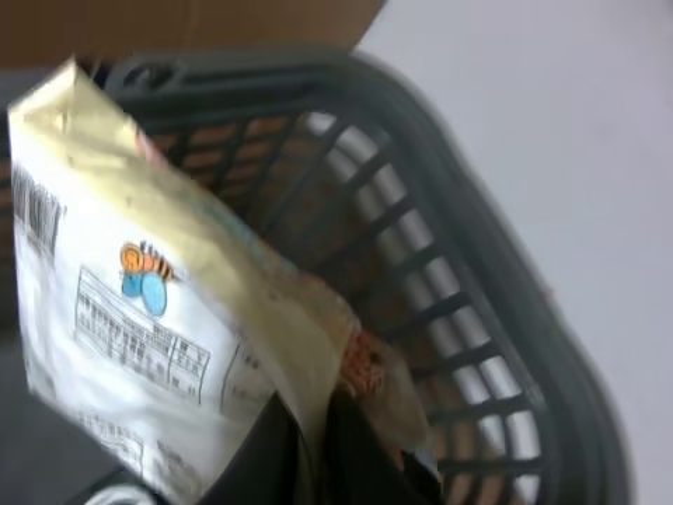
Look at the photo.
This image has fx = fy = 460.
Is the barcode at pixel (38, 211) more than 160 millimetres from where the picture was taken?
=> No
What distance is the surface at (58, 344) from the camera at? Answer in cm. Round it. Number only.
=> 12
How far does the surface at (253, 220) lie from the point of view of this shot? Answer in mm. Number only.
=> 379
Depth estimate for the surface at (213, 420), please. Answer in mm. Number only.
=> 101
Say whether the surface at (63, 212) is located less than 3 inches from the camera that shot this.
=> No
